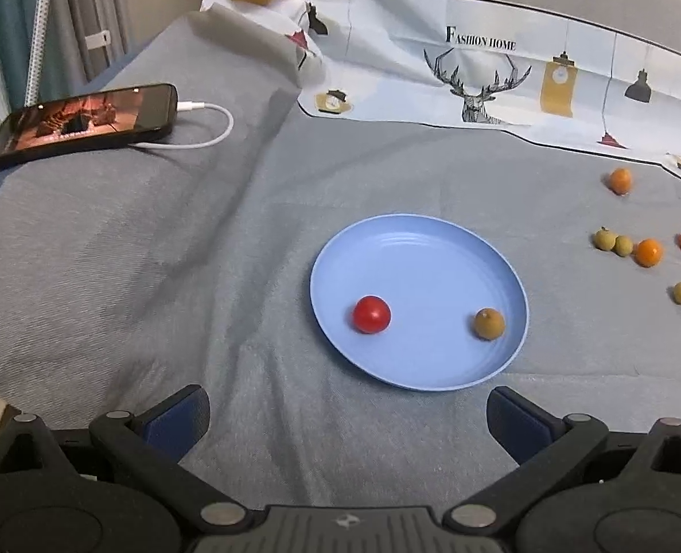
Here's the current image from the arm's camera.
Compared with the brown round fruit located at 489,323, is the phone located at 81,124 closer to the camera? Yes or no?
Yes.
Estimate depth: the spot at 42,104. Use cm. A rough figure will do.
Approximately 29 cm.
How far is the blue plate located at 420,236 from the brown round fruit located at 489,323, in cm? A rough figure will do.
Approximately 12 cm.
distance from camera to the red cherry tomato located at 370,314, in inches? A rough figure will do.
Approximately 14 in.
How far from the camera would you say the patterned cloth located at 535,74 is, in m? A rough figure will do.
Approximately 0.63 m.
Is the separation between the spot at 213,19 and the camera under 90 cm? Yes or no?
Yes.
